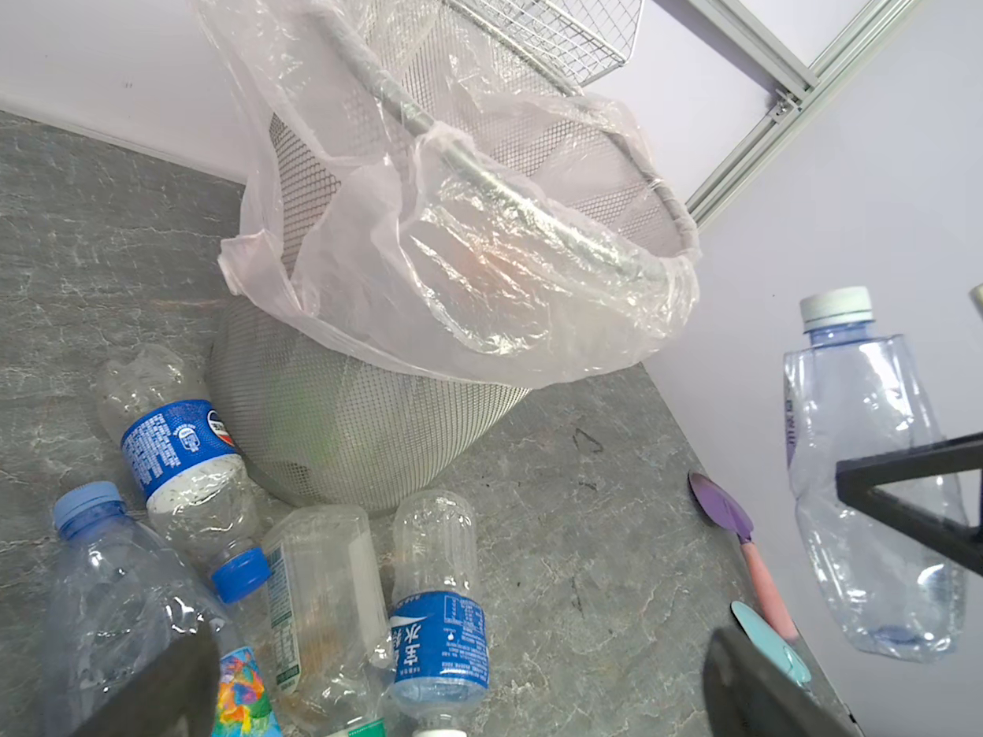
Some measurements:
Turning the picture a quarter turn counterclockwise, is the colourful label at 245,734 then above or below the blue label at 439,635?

below

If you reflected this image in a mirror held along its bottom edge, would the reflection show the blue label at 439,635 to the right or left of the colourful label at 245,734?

right

